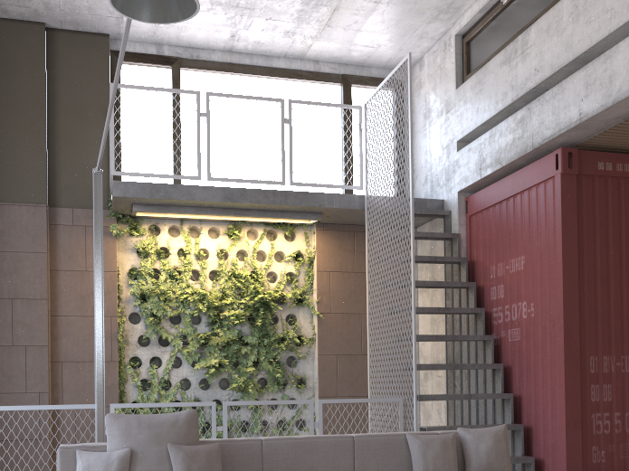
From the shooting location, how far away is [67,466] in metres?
4.64

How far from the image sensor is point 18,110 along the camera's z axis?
898cm

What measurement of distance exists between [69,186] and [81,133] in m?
0.62

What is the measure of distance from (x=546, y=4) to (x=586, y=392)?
11.6 feet

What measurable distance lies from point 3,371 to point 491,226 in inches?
211

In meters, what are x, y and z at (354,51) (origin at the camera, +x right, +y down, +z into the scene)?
(0.48, -2.16, 9.99)

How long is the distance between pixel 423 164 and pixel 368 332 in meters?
2.46

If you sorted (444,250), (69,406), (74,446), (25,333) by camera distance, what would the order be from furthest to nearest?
(444,250) → (25,333) → (69,406) → (74,446)

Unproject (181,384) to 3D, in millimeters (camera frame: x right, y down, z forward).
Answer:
(-1574, 1749, 9268)

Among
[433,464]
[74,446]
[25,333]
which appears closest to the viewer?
[74,446]

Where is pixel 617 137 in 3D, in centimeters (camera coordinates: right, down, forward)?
(264, -84, 709)

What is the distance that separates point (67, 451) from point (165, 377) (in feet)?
14.4

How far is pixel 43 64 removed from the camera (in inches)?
360

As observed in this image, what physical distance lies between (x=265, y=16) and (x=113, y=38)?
1835 mm

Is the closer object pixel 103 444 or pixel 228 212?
pixel 103 444

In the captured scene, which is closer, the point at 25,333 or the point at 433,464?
the point at 433,464

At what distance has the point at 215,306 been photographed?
9.30m

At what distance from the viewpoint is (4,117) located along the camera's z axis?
893 centimetres

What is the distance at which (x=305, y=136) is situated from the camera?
10071mm

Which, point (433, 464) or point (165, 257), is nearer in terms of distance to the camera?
point (433, 464)

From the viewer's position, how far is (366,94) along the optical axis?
1038 centimetres

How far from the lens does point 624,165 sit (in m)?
7.30

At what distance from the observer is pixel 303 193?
8840 millimetres
